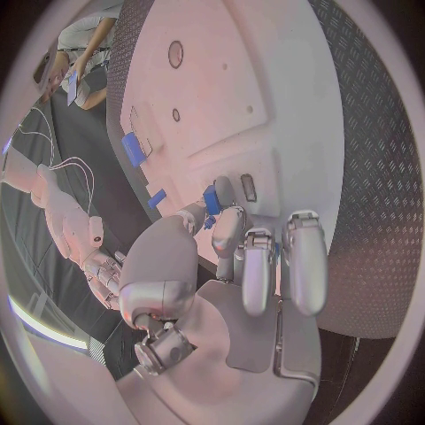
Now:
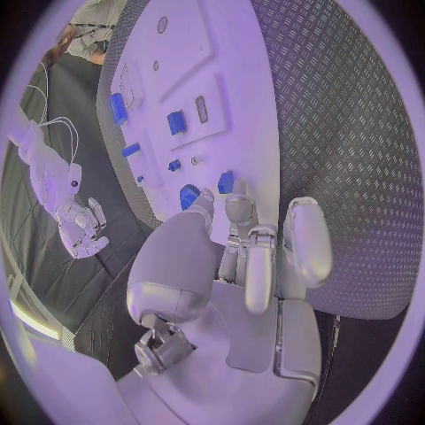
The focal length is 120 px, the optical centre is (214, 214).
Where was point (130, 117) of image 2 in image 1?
[150, 160]
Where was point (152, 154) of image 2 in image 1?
[181, 203]
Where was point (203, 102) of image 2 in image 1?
[252, 183]
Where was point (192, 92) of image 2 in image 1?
[236, 165]
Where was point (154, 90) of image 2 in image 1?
[178, 143]
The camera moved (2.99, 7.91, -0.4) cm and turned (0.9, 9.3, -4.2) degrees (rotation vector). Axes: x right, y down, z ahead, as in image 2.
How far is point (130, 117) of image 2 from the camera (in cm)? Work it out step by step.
In image 1: (150, 160)
Lens distortion: too large to triangulate
Estimated depth ≈ 20.7 cm
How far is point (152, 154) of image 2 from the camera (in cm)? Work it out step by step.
In image 1: (181, 203)
Lens distortion: too large to triangulate
Estimated depth ≈ 21.7 cm
